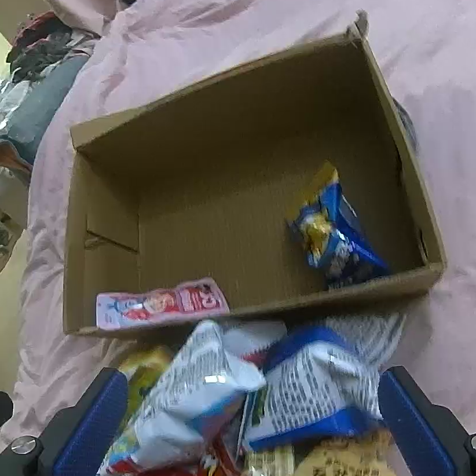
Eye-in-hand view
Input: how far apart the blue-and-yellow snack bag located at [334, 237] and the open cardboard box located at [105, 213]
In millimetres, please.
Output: 224
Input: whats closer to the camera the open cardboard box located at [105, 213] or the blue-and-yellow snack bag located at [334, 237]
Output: blue-and-yellow snack bag
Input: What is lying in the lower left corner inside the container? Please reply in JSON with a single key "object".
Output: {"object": "flat pink packet"}
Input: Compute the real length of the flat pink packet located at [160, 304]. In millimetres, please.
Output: 109
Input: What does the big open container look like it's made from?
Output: It looks like it's made of brown cardboard.
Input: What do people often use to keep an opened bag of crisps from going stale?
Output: A bag clip
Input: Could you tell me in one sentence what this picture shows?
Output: An open box holding two small packets sits on a pink cloth, with a pile of colourful snack-style packets in front of it and gripper fingers at the lower edges.
